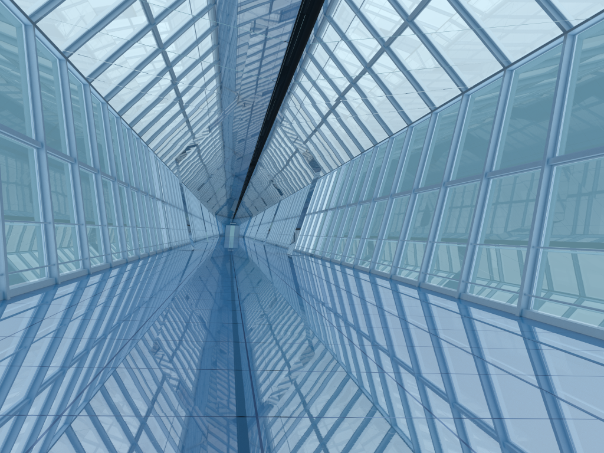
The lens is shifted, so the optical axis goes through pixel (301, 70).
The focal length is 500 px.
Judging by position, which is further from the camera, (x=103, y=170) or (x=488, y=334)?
(x=103, y=170)

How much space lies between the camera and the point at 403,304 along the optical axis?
775 centimetres

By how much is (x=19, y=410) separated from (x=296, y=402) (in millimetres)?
1495

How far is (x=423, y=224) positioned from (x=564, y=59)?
75.7ft

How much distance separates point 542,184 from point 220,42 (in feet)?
17.8

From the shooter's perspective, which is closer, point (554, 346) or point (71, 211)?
point (554, 346)

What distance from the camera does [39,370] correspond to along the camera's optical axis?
334 cm

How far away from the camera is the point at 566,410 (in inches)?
120

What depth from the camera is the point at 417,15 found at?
672 centimetres

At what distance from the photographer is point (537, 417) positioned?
2888 mm

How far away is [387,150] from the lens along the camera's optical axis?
17.9 metres

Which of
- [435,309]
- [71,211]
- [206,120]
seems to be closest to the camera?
[435,309]

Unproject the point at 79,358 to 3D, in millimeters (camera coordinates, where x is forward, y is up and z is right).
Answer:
(3684, -2120, -1638)

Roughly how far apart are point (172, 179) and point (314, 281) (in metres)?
15.3

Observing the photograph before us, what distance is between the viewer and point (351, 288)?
981 cm

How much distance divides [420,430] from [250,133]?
11.7 m

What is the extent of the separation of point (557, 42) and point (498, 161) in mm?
29953

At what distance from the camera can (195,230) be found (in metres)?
42.0

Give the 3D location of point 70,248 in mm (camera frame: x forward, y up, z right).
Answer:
(21820, -7740, -10116)

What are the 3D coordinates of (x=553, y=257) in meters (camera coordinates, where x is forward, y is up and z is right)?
(35.77, -13.36, 18.02)

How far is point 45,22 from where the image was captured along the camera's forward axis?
358 inches

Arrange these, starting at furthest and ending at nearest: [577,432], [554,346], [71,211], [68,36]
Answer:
[71,211] > [68,36] > [554,346] > [577,432]

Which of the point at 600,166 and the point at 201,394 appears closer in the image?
the point at 201,394
